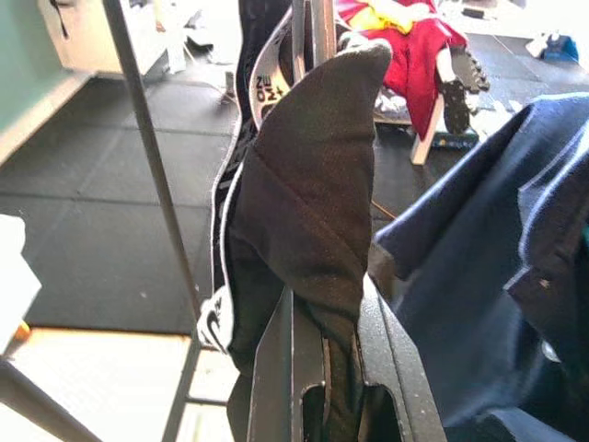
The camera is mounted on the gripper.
Prompt: What is the direct line distance between the spot at 420,169 and the spot at 320,103? (Unit: m)
Response: 1.439

Prompt: The spot at 320,103 — depth? (Unit: m)
Response: 0.075

Prompt: Pick the farther one: the spot at 211,396 or the spot at 81,199.
Response: spot at 81,199

Prompt: Estimate the camera's range to the spot at 450,57. (Unit: m)
Response: 1.078

Prompt: Identify whichever of the spot at 232,325 and the spot at 420,169 lies farther from the camera.
Response: spot at 420,169

Prompt: Estimate the distance between the camera and the spot at 340,132. (Unit: m)
Response: 0.075

